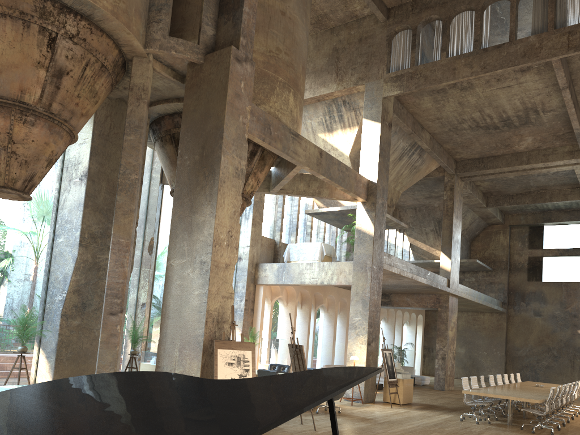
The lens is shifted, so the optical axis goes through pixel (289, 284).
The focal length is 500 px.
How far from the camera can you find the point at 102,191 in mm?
10380

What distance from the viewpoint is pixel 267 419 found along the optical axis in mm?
1249

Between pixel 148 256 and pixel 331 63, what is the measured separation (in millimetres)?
8340

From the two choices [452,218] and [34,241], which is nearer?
[452,218]

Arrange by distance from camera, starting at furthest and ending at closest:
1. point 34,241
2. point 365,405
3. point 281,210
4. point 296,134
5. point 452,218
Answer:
point 34,241, point 452,218, point 281,210, point 365,405, point 296,134

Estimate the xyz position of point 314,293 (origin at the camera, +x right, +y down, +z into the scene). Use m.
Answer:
(0.94, 0.35, 19.40)

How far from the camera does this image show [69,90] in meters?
8.05

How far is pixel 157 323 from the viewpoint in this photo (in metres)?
53.9

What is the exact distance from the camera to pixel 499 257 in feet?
91.2

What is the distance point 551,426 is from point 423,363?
17.5 meters

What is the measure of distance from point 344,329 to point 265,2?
13.7 meters

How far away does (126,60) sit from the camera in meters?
8.89

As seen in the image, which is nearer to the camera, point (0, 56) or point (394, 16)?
point (0, 56)

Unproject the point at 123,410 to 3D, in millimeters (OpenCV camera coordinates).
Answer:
(-476, 359, 1424)

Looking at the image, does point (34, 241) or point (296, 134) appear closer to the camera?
point (296, 134)

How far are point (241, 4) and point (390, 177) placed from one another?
37.5 ft

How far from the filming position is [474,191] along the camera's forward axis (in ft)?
75.8

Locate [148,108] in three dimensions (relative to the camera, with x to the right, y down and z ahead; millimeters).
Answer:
(-2542, -3160, 8918)

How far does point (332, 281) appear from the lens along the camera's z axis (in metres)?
15.1

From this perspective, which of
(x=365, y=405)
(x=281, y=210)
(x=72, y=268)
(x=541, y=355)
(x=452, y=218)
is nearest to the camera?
(x=72, y=268)

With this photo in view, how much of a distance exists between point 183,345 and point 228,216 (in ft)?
7.43

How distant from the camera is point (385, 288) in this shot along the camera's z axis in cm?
1989

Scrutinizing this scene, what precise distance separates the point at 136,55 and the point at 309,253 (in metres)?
9.03
